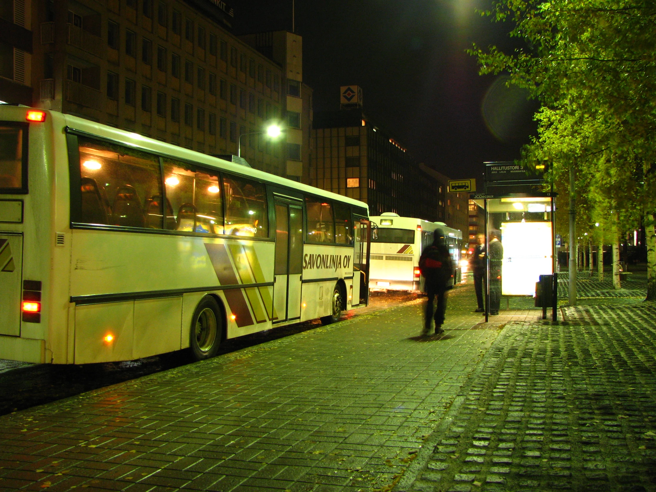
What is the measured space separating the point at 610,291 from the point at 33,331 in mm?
25010

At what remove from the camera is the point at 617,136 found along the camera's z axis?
1064cm

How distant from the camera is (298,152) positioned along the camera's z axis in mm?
61281

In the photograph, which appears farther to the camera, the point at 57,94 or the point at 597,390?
the point at 57,94

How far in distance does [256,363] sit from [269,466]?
4.50 metres

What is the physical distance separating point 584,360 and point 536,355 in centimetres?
70

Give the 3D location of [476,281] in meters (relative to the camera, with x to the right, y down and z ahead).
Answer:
(3.91, 0.94, 16.75)

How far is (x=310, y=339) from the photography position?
460 inches

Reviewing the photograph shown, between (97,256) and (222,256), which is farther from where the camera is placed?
(222,256)

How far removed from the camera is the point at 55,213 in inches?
277

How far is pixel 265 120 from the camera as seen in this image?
6000 centimetres

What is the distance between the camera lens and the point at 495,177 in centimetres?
1616

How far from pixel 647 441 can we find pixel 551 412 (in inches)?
41.5

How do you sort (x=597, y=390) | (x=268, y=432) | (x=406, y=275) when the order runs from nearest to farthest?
(x=268, y=432) → (x=597, y=390) → (x=406, y=275)

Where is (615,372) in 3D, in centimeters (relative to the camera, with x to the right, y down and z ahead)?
(361, 158, 795)

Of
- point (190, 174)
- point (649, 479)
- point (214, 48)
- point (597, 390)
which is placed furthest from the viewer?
point (214, 48)

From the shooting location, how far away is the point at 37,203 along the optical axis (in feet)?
23.2

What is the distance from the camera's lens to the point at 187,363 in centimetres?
945

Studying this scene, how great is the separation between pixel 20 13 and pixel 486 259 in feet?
93.5

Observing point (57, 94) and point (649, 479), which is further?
point (57, 94)

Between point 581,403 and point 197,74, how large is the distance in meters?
46.4

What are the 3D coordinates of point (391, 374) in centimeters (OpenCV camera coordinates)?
(81, 164, 810)

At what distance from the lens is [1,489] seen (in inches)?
168
